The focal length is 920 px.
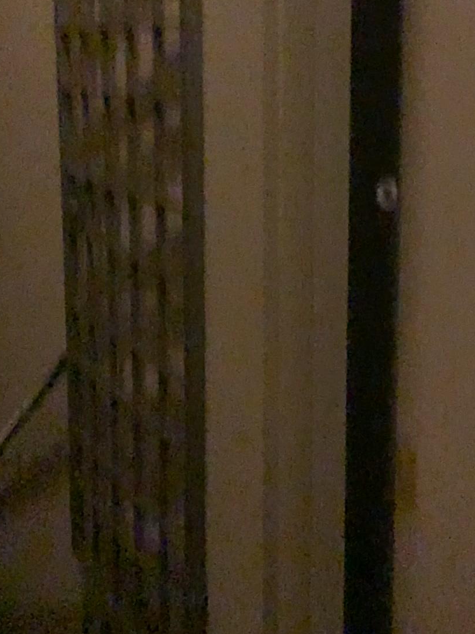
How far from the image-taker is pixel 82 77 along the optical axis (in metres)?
2.51

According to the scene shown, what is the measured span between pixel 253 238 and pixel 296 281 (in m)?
0.12

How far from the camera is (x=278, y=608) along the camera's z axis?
181cm

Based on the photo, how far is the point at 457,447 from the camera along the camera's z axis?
1.98 metres

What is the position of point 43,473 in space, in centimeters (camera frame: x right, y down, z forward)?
(-77, 62, 384)

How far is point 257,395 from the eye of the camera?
172 centimetres

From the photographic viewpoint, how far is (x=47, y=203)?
4019mm

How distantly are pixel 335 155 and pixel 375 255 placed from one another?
0.18 metres

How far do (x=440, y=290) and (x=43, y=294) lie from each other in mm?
2719

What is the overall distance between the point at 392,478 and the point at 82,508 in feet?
5.05

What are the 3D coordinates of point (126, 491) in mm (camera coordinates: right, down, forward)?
(-283, 444, 2469)

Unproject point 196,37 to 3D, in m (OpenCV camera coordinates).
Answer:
(-0.08, -0.52, 1.70)

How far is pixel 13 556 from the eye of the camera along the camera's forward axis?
4.10m

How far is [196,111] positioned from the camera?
173cm

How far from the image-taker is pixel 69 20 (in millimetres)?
2472

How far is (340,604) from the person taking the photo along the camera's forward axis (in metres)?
1.70
